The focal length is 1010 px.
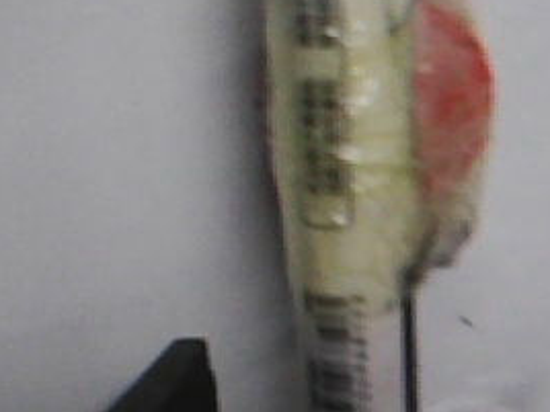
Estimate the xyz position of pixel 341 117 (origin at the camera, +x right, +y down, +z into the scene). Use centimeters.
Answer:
(0.7, -0.9, 10.7)

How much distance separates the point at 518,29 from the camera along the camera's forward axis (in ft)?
0.433

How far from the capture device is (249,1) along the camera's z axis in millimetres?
122

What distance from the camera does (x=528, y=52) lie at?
13.4 centimetres

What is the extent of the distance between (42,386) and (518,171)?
69mm

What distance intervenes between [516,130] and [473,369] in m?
0.039

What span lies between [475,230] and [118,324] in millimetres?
50

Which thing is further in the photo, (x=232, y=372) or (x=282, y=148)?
(x=232, y=372)

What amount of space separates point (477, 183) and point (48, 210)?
0.056m

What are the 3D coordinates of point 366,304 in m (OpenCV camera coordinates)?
(0.010, 0.011, 0.116)

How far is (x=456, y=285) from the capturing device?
146mm

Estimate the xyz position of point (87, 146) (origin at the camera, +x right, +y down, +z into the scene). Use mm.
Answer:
(-22, -7, 125)

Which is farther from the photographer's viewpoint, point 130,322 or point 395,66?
point 130,322

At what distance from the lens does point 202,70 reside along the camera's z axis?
0.124 metres

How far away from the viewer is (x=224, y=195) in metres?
0.132

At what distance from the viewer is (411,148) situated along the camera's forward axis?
112mm

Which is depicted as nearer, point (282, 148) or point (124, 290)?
point (282, 148)

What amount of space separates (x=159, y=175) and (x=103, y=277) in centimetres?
1.5

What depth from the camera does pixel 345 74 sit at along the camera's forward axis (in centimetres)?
10.6

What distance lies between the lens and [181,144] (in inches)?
5.01
